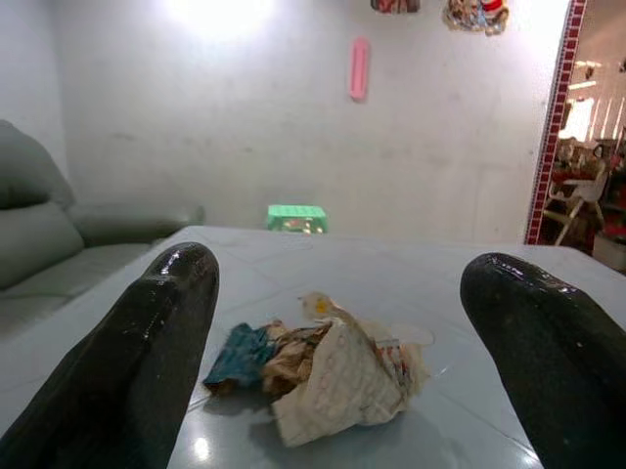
Of the point at (x=526, y=397) and the point at (x=407, y=402), nearest the camera position is the point at (x=526, y=397).
Relative to the camera, the point at (x=349, y=412) sits at a depth of 26 cm.
The camera depth at the point at (x=514, y=304) is 8 cm.
The camera sees the point at (x=355, y=354) at a depth of 27 cm.
Measured point to point, the point at (x=191, y=275) and the point at (x=407, y=402) are 25 cm apart.
